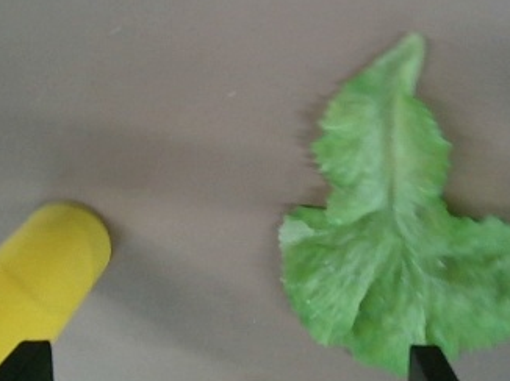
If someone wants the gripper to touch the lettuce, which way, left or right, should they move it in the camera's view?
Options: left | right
right

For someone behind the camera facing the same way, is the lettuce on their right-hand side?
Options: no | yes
yes

